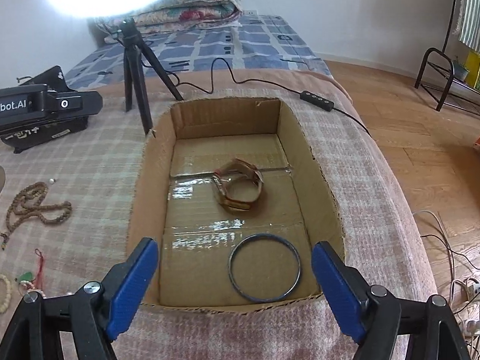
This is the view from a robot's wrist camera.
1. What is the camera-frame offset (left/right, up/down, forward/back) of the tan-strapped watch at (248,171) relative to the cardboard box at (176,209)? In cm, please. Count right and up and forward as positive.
8.4, 4.4, 1.6
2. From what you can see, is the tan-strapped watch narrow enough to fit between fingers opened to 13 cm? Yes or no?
yes
